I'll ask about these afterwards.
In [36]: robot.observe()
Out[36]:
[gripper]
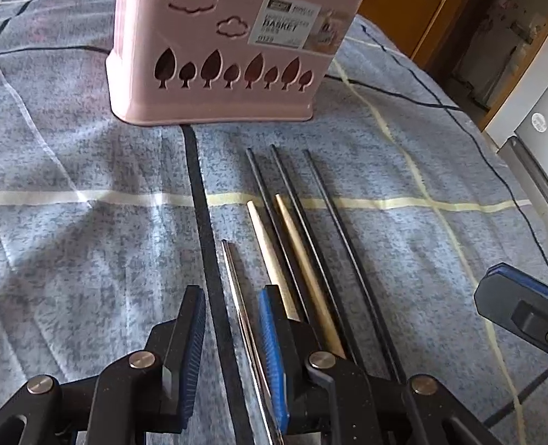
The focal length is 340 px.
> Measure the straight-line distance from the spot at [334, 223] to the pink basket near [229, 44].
around 117 mm
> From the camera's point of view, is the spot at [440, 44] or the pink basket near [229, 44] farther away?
the spot at [440, 44]
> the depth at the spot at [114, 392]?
around 63 mm
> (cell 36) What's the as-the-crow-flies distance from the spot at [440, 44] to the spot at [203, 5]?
around 1932 mm
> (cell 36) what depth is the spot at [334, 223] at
around 188 mm
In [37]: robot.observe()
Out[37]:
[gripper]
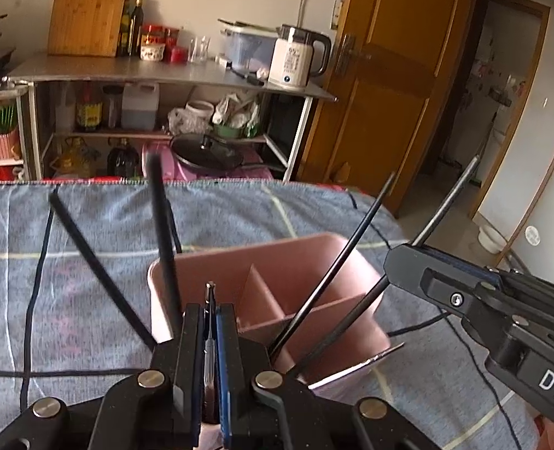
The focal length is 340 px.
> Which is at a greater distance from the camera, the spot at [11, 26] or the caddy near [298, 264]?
the spot at [11, 26]
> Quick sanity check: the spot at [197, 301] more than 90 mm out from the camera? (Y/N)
Y
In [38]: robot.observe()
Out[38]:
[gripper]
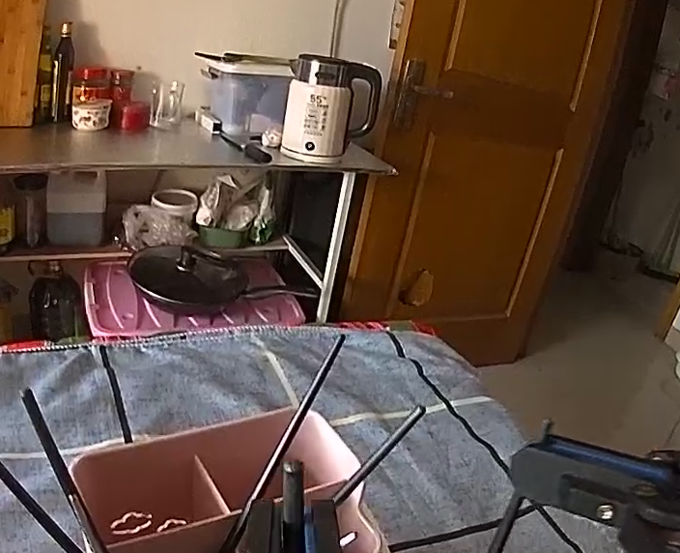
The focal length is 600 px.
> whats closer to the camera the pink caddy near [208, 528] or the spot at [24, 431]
the pink caddy near [208, 528]
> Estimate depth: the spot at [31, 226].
around 1414 mm
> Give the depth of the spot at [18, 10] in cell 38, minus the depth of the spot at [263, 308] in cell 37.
1004 mm
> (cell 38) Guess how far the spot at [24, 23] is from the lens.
around 1236 mm
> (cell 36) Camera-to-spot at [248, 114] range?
around 217 mm
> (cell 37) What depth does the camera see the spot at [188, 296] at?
around 204 mm
